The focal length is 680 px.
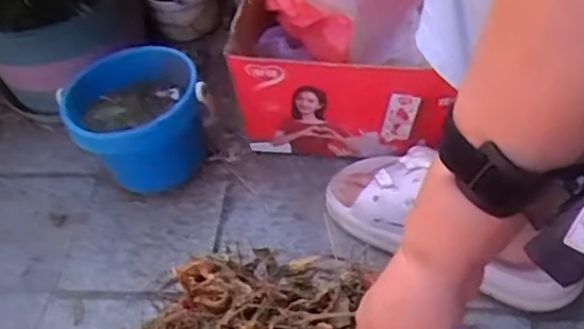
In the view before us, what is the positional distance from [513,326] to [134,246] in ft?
1.256

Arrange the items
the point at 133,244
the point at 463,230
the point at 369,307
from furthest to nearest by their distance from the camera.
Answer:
1. the point at 133,244
2. the point at 369,307
3. the point at 463,230

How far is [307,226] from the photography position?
71.6 cm

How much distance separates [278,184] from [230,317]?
0.842ft

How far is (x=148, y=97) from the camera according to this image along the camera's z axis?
30.31 inches

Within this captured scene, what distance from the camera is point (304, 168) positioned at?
769 mm

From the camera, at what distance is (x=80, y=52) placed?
80.9 cm

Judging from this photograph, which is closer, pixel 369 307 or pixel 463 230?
pixel 463 230

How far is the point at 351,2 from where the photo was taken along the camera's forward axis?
641 mm

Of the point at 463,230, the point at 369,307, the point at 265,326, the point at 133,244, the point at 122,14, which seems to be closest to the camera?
the point at 463,230

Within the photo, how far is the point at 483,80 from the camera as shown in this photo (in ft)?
1.118

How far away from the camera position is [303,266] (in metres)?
0.590

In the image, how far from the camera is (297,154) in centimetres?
77.7

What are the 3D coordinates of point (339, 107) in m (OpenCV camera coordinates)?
(0.049, -0.059, 0.701)

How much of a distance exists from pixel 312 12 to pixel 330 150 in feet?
0.504

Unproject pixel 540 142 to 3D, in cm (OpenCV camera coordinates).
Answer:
(12.5, -1.1, 34.0)

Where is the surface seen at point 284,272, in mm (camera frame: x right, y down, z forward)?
(-6, 91, 582)

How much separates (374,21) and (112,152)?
291mm

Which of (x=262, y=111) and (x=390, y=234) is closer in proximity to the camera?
(x=390, y=234)

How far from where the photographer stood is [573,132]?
0.339m

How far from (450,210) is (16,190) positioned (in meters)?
0.580

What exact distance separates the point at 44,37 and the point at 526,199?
0.605m

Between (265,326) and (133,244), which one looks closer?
(265,326)
